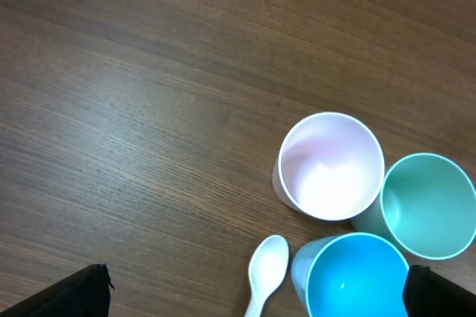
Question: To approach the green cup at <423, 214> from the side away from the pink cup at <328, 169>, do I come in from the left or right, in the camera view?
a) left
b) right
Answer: b

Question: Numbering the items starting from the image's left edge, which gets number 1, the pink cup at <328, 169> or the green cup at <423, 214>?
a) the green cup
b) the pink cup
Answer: b

